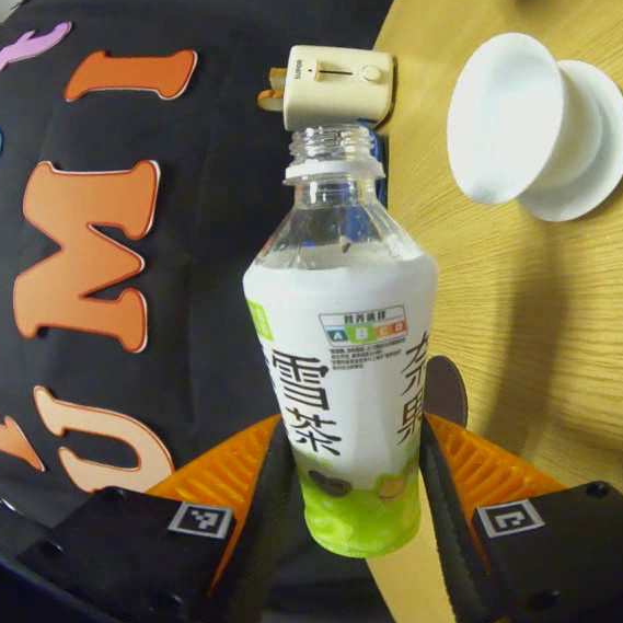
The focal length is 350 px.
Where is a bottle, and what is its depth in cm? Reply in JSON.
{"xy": [343, 274], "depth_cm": 8.9}
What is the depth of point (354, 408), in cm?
9.8
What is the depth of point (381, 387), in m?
0.098
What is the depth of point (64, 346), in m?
0.446
